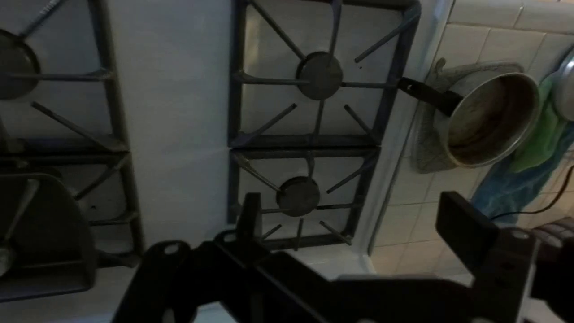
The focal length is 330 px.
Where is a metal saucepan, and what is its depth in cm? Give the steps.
Position in the image: (485, 120)
Edges: (467, 75), (474, 167)
Span in the image = √((474 − 467)² + (167 − 75)²) = 92 px
Real span ≈ 15.6 cm
Depth = focal length × real span ÷ span in the image = 330 × 15.6 ÷ 92 = 56.0 cm
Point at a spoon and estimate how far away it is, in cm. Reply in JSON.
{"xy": [32, 183], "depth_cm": 42.3}
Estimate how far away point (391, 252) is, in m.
0.726
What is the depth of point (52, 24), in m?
0.377
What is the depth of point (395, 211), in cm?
66.1
